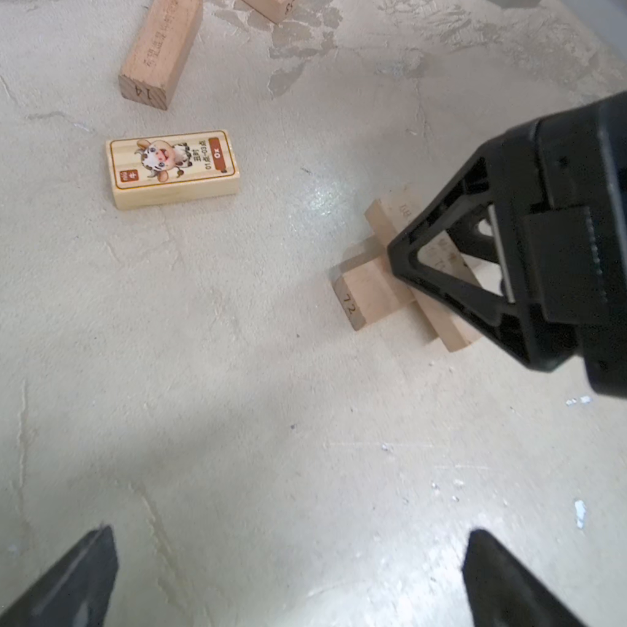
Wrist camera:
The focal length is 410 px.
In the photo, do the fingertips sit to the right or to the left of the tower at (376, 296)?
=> left
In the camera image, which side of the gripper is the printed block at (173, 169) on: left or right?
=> left
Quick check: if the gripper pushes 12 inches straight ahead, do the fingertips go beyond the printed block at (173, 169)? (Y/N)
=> Y
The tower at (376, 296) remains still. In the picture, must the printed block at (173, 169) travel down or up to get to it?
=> down
